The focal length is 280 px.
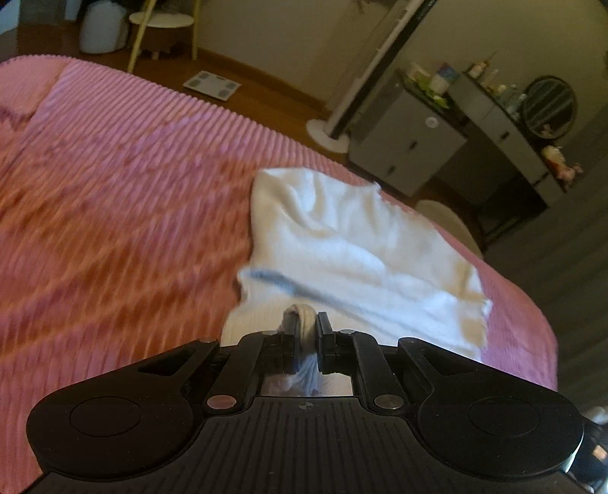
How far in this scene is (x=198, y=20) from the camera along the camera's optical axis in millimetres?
1182

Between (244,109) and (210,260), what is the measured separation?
1.315 metres

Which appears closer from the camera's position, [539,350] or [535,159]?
[539,350]

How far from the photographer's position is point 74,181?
9.14 inches

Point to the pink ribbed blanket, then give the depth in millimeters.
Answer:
(113, 189), 254 millimeters

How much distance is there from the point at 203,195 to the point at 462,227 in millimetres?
1823

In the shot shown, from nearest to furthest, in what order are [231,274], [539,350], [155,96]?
[231,274] < [155,96] < [539,350]

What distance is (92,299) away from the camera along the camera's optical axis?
0.643 feet

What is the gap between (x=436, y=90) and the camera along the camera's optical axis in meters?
1.219

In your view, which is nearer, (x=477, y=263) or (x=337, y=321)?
(x=337, y=321)

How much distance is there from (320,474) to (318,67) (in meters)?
1.794

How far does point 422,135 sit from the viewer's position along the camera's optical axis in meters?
1.167

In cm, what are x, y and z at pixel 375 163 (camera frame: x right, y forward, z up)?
(35.6, 135.6, 45.8)

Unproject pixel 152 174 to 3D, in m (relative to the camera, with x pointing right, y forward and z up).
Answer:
(-0.174, 0.286, 0.092)

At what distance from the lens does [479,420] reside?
48mm

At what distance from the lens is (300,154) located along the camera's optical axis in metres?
0.425

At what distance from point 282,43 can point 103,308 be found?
66.84 inches

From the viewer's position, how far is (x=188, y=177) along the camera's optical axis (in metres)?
0.305
